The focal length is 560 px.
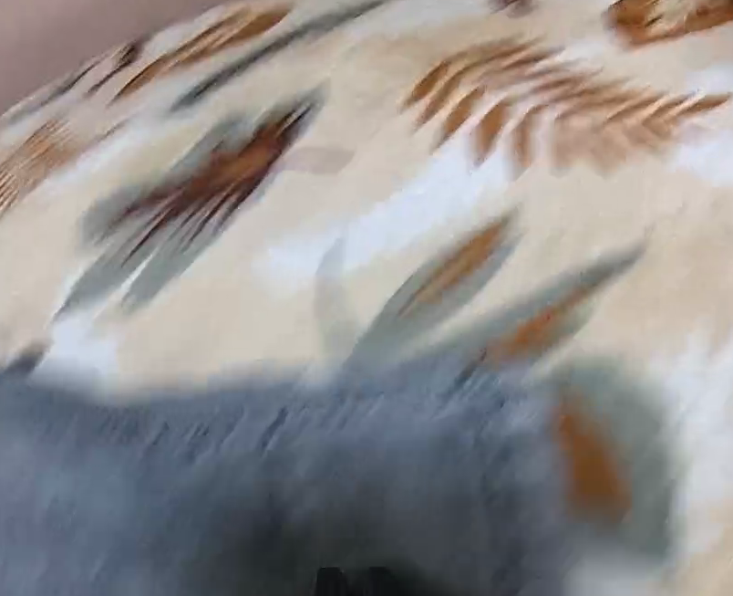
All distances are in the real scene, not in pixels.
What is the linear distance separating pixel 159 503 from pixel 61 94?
0.553 metres

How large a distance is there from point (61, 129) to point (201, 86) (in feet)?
0.488

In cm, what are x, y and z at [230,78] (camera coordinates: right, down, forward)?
(-9.2, -16.0, 37.0)

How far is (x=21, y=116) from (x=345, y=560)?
619mm

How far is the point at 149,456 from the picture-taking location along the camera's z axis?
14.5cm

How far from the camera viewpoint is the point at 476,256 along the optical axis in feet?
0.616

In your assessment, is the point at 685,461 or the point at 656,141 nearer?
the point at 685,461

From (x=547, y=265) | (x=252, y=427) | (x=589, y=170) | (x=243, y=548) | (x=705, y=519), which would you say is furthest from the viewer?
(x=589, y=170)

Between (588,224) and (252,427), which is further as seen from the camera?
(588,224)

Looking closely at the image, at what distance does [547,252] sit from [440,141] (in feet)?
0.288

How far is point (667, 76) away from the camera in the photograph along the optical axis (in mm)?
261

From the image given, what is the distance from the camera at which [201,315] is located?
0.661ft

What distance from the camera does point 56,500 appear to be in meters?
0.140

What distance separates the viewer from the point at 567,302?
0.165 meters

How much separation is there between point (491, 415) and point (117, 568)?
0.358 feet

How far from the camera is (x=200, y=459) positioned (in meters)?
0.145

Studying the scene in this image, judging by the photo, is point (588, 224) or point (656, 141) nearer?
point (588, 224)

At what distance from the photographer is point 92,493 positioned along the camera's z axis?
0.139 metres

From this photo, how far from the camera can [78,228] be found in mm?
280

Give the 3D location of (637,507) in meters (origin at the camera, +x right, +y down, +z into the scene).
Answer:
(0.065, 0.046, 0.114)

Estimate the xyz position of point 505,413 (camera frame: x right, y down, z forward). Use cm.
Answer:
(3.7, 2.9, 14.2)

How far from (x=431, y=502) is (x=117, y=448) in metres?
0.092

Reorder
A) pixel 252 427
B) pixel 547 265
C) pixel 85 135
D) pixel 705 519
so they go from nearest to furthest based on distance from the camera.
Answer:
1. pixel 705 519
2. pixel 252 427
3. pixel 547 265
4. pixel 85 135
